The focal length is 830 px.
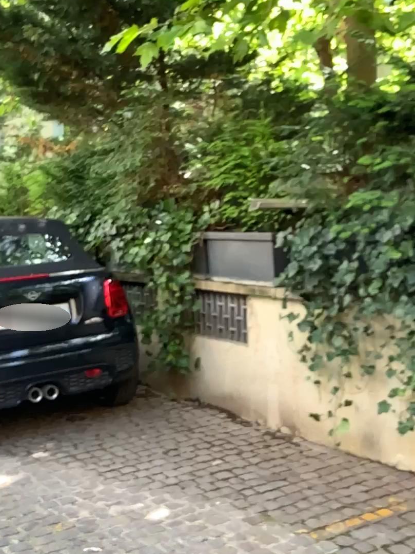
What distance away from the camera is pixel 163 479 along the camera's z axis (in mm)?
4351

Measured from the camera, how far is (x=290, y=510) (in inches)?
151

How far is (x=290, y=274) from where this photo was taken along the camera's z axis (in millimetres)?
4657

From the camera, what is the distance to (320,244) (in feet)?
14.8

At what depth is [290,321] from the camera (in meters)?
4.71

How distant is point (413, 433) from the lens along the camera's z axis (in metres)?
4.29

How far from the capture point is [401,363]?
4197 millimetres
